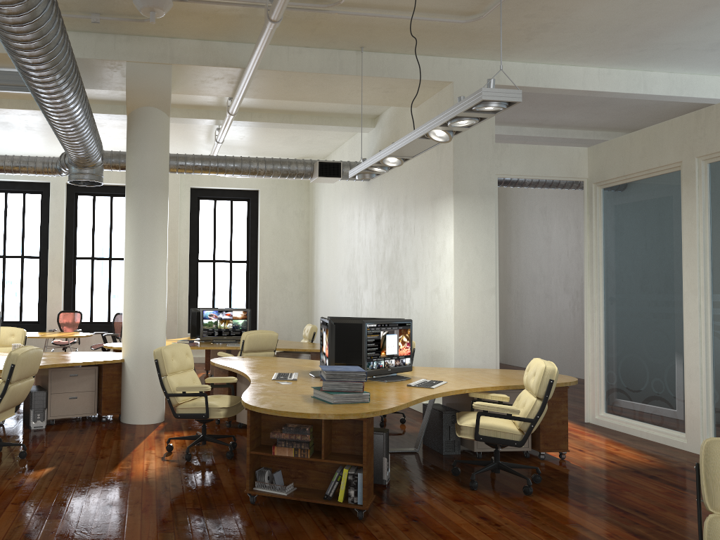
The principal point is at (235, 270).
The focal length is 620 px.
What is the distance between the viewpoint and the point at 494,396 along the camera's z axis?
17.7 feet

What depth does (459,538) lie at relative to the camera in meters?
3.88

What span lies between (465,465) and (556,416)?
3.43 feet

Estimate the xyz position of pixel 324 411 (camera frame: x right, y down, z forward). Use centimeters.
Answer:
(59, 93, 410)

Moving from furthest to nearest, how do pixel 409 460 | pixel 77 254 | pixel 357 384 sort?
1. pixel 77 254
2. pixel 409 460
3. pixel 357 384

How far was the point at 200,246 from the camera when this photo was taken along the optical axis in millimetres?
21793

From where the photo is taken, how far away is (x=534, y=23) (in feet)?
21.8

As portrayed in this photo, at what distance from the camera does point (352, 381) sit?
4473 millimetres

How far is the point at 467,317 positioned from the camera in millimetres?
7492

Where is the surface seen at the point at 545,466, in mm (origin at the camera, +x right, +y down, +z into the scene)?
(2787, 1768, 5609)

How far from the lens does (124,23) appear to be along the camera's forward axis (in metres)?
6.78

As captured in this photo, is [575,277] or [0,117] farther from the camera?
[575,277]

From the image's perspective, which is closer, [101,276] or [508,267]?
[508,267]

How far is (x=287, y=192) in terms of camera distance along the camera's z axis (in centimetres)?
1435

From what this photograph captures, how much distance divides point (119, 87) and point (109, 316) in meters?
7.04

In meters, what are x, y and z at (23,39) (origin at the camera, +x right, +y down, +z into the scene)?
(-1.54, -1.67, 4.53)

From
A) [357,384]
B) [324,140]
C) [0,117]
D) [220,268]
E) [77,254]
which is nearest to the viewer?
[357,384]

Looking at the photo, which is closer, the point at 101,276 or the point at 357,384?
the point at 357,384

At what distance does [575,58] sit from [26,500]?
303 inches

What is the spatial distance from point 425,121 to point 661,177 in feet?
9.13

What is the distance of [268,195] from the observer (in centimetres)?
1429

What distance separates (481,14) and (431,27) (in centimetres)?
53

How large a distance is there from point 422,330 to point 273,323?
6.10 meters
